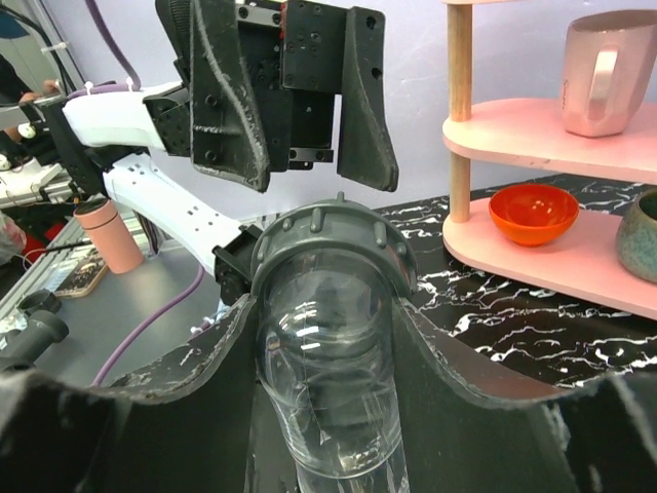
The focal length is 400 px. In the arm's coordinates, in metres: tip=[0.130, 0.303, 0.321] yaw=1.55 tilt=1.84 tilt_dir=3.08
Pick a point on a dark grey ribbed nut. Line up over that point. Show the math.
Dark grey ribbed nut: pixel (334, 241)
Going straight down, the gripper lands at: (327, 303)
Error right in the picture: about 0.006 m
Error up in the picture: about 0.000 m
Picture right, in the arm's axes = (cos(yaw), sin(yaw)) = (cos(1.55), sin(1.55)) = (0.021, 1.000)
Picture up, in the arm's axes = (-sin(yaw), cos(yaw)) = (-1.000, 0.021)
Move = error right * picture right + error up * picture up = 0.006 * (0.021, 1.000) + 0.000 * (-1.000, 0.021) = (0.000, 0.006) m
Target = tip + move = (0.130, 0.303) + (0.000, 0.006) = (0.130, 0.309) m
Distance to move = sqrt(0.000^2 + 0.006^2) = 0.006 m
Lined up already (within 0.02 m)? 0.006 < 0.02, so yes
